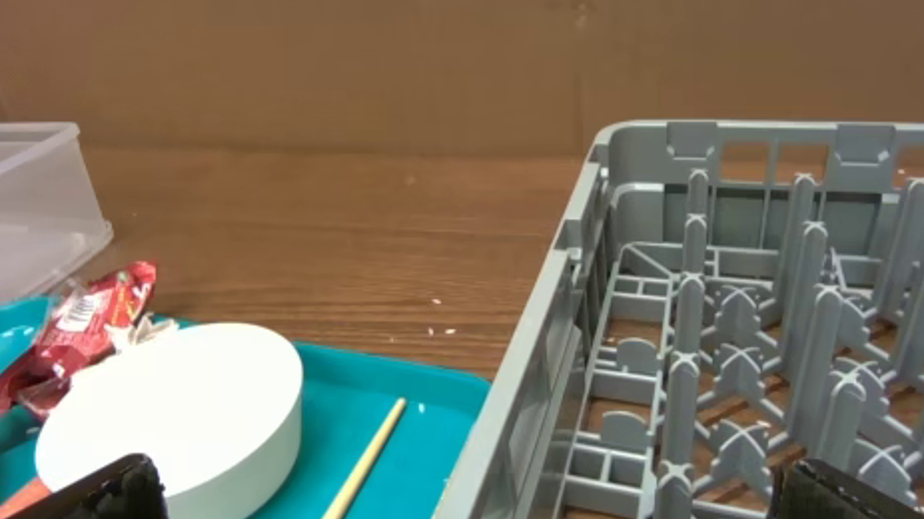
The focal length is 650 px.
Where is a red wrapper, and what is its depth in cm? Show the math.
Pixel: (104, 306)
Edge pixels: (20, 401), (143, 262)
Apparent span = √((143 - 20)² + (401 - 262)²) = 186 px
Physical span ≈ 11.6 cm
Depth = focal length × physical span / apparent span = 650 × 11.6 / 186 = 40.5 cm
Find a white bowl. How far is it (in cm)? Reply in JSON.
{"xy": [188, 400], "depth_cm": 30.7}
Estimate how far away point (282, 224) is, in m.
0.573
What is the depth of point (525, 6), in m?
0.575
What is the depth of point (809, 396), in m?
0.282
